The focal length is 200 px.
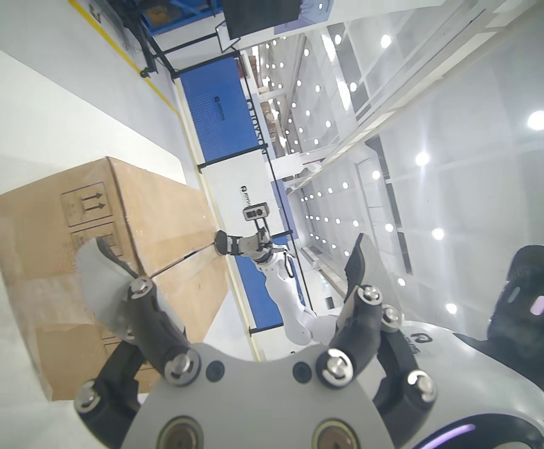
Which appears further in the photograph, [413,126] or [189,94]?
[413,126]

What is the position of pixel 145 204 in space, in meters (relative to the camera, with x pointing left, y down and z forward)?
(0.124, -0.026, 0.219)

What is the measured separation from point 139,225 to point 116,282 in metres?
0.135

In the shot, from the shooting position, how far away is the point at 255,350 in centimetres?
336.6

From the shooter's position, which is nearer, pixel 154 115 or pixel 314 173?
pixel 154 115

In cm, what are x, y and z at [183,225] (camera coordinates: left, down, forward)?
(11.6, -0.5, 31.1)

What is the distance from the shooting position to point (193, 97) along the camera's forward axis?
316.2cm

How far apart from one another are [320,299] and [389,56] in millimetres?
6196

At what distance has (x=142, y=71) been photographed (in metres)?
2.016

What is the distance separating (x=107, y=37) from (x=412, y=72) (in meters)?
4.274

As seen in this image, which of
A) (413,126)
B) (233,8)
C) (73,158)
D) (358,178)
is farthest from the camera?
(358,178)

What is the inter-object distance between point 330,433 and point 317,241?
763.4 cm

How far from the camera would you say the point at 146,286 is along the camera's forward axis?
0.081 m

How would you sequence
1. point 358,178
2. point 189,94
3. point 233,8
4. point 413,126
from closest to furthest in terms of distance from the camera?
point 233,8 → point 189,94 → point 413,126 → point 358,178

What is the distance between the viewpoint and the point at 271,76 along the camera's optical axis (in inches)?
224.32

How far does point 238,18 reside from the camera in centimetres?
193.5

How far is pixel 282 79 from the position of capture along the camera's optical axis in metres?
5.841

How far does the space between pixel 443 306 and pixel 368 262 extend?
6150 mm

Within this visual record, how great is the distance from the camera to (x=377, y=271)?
0.097 meters

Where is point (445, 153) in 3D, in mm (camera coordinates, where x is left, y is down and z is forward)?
(-3484, -1413, 3605)

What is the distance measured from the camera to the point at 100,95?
131.9cm

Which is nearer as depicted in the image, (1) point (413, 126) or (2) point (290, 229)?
(2) point (290, 229)

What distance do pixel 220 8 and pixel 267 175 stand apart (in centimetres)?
213.4
